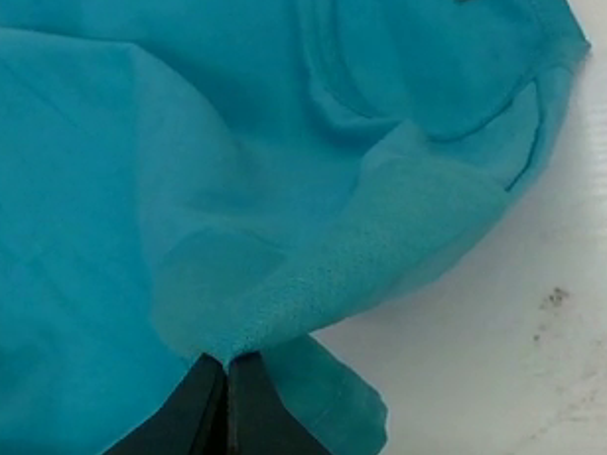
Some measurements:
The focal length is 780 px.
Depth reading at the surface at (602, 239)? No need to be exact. 313 mm
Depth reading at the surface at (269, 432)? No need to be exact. 97 mm
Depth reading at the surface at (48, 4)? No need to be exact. 453 mm
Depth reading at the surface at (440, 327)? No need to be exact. 337 mm
